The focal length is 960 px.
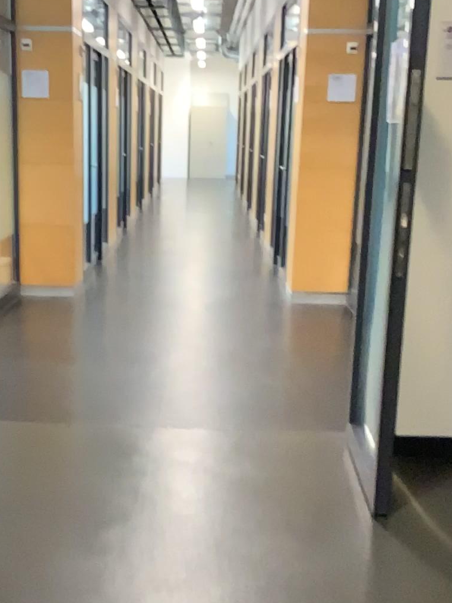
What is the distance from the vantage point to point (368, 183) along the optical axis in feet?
13.7

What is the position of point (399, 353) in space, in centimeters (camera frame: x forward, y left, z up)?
(381, -68, -21)

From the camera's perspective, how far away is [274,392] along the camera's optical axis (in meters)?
4.97

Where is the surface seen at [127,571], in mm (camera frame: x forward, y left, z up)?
(3003, 312, -863)

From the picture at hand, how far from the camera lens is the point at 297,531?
11.1 feet

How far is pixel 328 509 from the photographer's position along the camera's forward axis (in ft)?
11.8

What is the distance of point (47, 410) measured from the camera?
15.0 ft

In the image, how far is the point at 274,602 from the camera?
2850 mm

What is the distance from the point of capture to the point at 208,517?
345cm

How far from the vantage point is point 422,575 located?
308 centimetres

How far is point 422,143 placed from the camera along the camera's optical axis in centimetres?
402

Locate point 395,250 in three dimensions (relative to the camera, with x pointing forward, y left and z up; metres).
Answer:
(3.95, -0.68, 0.20)
